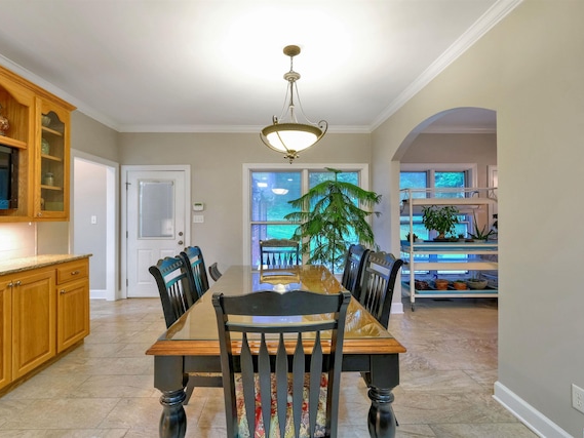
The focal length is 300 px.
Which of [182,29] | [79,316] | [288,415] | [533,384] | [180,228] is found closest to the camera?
[288,415]

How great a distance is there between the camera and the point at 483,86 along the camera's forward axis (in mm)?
2132

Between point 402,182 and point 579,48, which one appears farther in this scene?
point 402,182

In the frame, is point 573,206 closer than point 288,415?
No

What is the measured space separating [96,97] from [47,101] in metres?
0.73

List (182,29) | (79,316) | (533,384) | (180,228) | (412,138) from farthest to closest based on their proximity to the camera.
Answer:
(180,228), (412,138), (79,316), (182,29), (533,384)

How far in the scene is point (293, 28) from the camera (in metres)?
2.09

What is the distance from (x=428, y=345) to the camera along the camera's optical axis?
2901 mm

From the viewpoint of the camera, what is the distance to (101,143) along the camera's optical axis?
386cm

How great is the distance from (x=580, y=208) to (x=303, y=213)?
8.99 ft

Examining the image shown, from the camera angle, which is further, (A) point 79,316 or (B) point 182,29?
(A) point 79,316

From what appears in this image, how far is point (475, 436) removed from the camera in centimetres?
170

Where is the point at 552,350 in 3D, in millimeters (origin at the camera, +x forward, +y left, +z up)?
(1631, -1380, -697)

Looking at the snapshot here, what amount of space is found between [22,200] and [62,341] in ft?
4.05

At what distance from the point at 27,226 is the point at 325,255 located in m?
3.12

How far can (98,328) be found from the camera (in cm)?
322

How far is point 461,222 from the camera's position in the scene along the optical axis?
466 centimetres

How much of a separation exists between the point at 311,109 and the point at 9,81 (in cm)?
287

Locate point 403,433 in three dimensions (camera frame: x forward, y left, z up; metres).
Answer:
(1.71, -0.63, -1.22)

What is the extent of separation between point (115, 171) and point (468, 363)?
4.75 meters

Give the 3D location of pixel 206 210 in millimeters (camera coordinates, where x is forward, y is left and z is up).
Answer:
(4358, 1268, 122)

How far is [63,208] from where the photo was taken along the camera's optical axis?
2.85 m

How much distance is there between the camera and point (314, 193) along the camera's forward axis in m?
3.73
